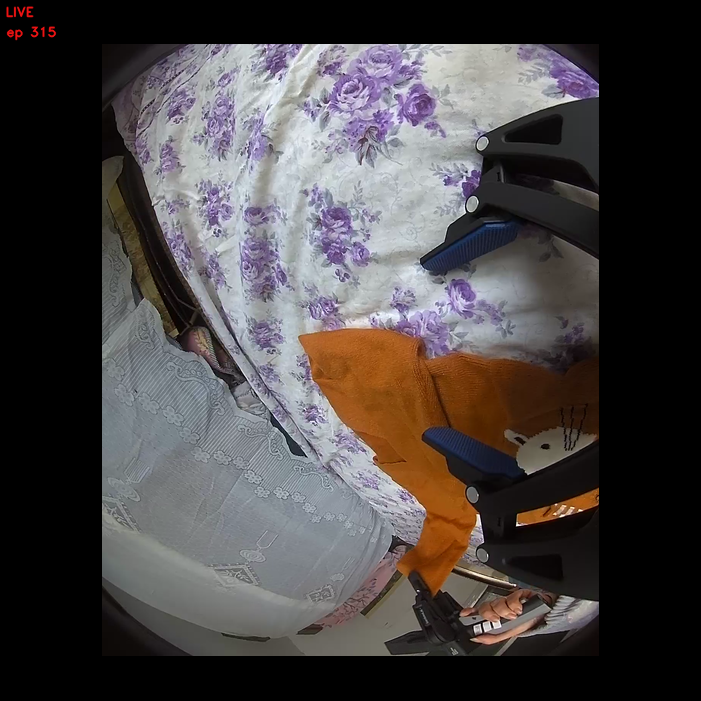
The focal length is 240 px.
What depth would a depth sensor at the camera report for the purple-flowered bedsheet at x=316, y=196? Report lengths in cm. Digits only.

11.6

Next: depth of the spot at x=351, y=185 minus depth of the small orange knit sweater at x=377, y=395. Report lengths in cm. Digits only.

-9.5

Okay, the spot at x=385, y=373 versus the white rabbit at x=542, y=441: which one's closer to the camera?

white rabbit at x=542, y=441

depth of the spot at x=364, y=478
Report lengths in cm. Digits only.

46.3

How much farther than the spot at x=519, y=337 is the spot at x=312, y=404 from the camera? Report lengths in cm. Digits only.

23.9

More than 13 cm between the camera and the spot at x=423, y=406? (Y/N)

Y.

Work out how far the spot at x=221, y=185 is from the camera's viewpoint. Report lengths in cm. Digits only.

14.8

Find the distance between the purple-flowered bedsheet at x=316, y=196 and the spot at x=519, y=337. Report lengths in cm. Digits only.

13.7

